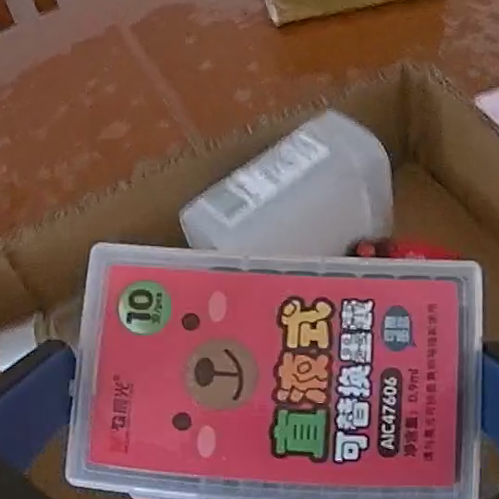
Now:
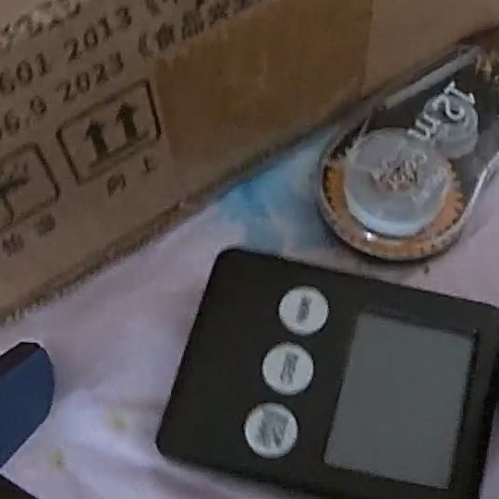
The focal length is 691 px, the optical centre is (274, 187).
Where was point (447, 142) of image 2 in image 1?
out of view
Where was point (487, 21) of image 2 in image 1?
out of view
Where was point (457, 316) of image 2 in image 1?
out of view
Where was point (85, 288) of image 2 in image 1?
out of view
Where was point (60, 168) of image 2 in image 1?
out of view
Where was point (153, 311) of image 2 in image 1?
out of view
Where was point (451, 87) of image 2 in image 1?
out of view
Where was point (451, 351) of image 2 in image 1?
out of view
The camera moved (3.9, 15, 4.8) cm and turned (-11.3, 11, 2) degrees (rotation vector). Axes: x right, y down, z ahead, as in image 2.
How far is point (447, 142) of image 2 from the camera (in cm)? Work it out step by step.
Match in image 1: out of view, so can't triangulate
Depth by eye ~ 17.1 cm
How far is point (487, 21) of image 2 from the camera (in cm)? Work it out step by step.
Match in image 1: out of view, so can't triangulate
Depth by eye ~ 19.2 cm
